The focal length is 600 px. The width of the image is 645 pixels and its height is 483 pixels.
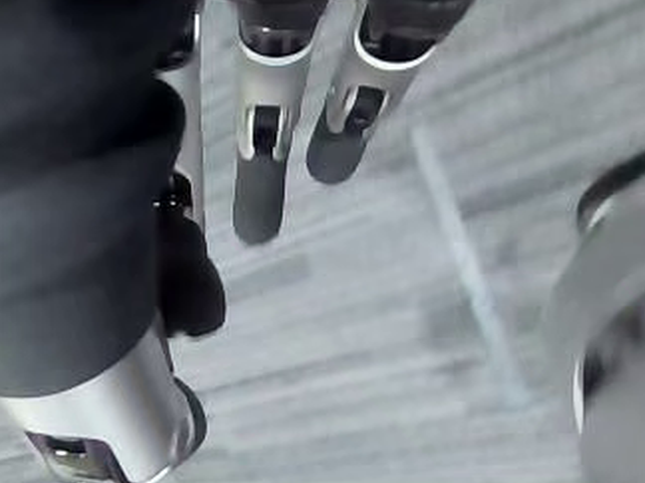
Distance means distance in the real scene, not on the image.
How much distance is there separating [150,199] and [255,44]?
0.203 feet

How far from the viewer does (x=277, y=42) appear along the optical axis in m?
0.112

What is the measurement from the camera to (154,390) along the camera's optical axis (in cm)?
8.7

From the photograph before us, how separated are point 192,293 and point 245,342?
0.580 metres

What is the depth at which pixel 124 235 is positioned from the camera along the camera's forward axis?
61 mm

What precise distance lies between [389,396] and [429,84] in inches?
12.11

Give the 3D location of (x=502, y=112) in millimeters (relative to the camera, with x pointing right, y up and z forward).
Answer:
(144, 105, 577)

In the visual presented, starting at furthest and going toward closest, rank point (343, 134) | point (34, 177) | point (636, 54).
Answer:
point (636, 54) > point (343, 134) > point (34, 177)

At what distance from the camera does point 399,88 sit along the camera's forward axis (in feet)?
0.532

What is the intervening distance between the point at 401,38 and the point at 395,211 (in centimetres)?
50.6

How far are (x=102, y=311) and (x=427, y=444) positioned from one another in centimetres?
63.8

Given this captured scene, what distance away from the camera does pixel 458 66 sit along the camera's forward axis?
58.0 cm

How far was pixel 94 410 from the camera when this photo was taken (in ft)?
0.263

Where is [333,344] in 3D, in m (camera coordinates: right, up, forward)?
(0.012, -0.112, 0.667)

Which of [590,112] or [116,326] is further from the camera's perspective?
[590,112]

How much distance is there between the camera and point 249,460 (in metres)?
0.742

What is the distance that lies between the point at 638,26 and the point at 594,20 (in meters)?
0.030

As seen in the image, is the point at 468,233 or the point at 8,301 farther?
the point at 468,233

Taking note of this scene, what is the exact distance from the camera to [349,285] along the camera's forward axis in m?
0.647

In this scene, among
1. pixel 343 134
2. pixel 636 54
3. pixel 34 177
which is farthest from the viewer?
pixel 636 54

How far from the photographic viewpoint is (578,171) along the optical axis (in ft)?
1.864

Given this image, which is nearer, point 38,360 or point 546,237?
point 38,360

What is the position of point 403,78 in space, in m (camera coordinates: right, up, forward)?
(0.017, 0.037, 0.154)
